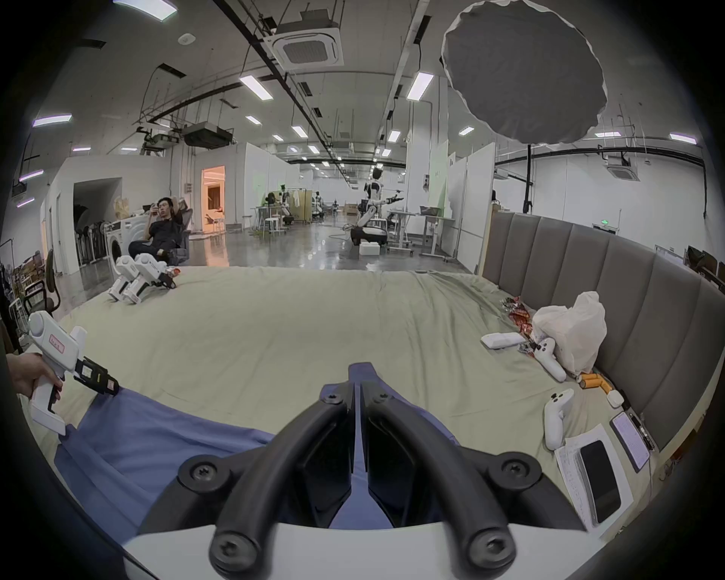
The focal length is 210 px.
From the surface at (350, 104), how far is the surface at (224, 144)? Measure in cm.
422.2
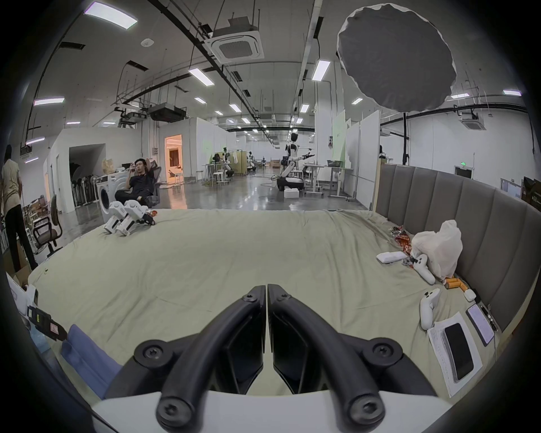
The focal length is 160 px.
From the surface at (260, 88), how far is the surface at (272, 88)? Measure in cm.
49.4
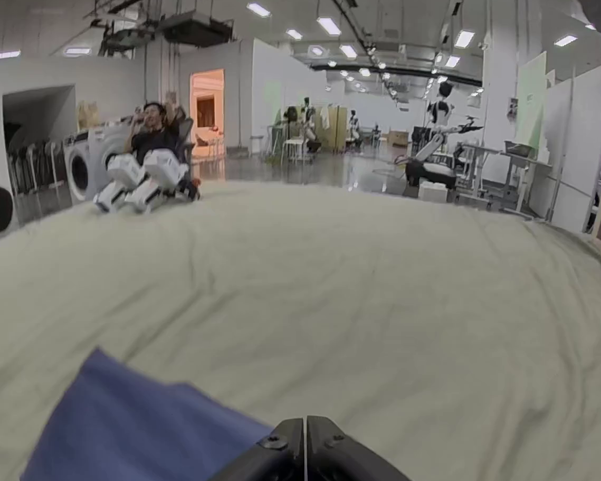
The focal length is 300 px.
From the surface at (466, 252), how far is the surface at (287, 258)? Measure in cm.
36.5
